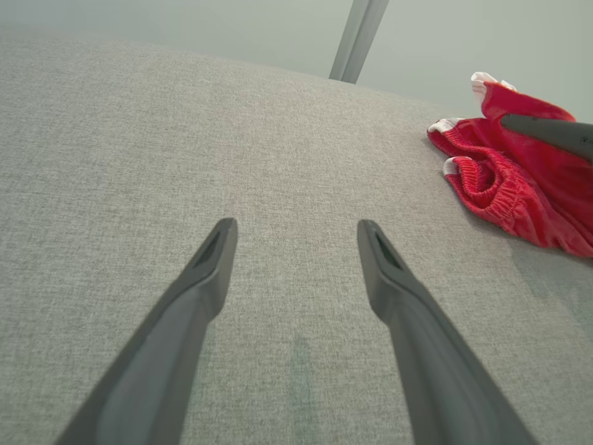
Input: Work out whether the cloth at [513, 191] or the spot at [20, 288] is the more distant one. Answer in JSON.
Output: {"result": "cloth at [513, 191]"}
Input: Tell me how far it is between the cloth at [513, 191] and the spot at [366, 208]. (in metres) Answer in JSON.
Output: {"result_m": 0.108}
Input: What's the z-distance of the spot at [366, 208] from the camera? (in metres) Answer in JSON.
Output: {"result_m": 0.218}
